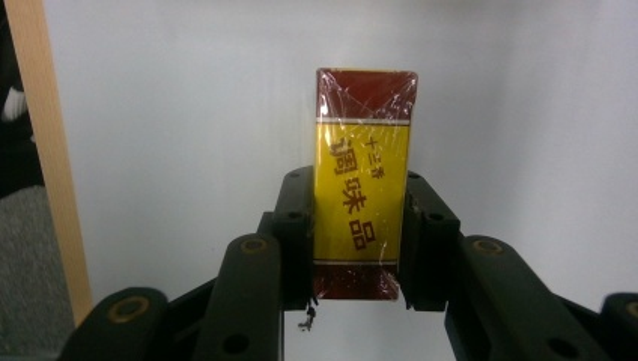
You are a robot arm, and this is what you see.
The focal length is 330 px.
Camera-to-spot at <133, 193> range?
212 mm
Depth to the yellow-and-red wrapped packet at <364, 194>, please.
88 mm
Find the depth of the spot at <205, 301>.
67 mm
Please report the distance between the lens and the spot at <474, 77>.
194 mm
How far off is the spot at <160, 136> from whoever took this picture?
201 mm
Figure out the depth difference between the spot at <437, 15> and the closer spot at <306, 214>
106 mm
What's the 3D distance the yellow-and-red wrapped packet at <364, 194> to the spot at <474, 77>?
148 mm
